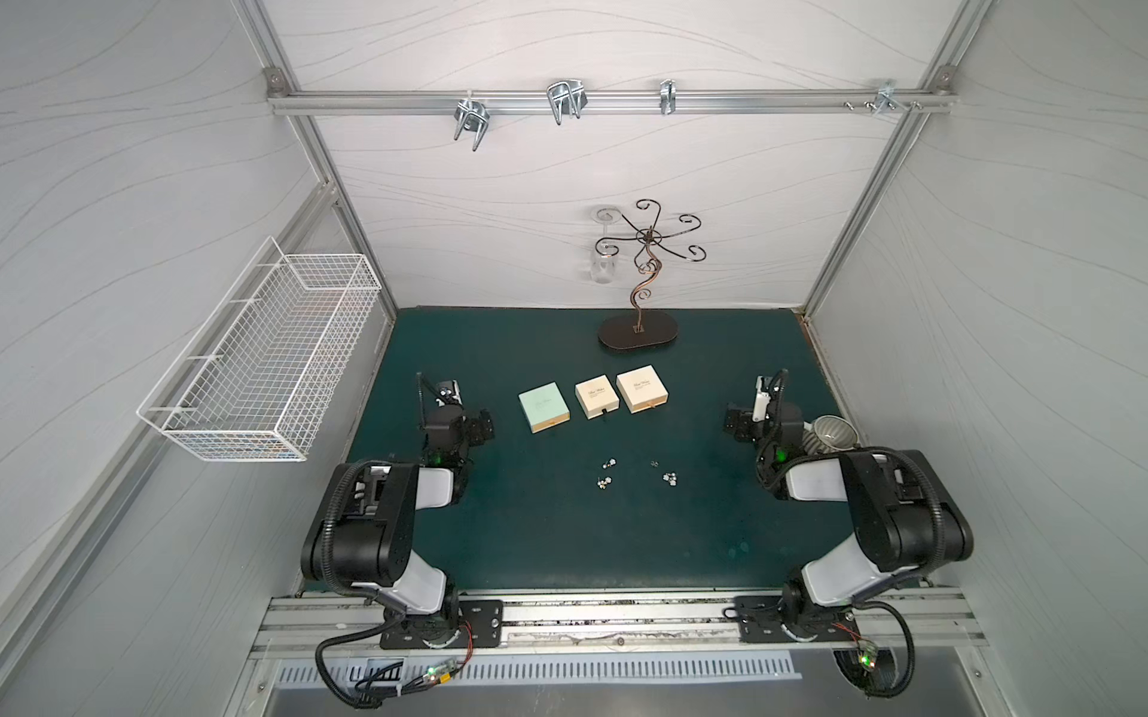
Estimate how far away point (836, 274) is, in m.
1.144
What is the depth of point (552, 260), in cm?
116.3
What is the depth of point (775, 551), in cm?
82.7
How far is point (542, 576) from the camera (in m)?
0.800
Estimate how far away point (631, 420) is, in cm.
102.5
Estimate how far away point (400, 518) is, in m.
0.469
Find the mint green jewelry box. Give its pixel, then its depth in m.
(544, 407), 0.998 m
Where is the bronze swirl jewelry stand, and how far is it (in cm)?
(650, 253), 98.8 cm
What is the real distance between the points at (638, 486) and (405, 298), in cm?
81.6
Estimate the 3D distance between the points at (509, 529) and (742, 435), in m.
0.509
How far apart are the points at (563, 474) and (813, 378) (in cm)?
68.2
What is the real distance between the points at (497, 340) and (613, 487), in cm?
50.9
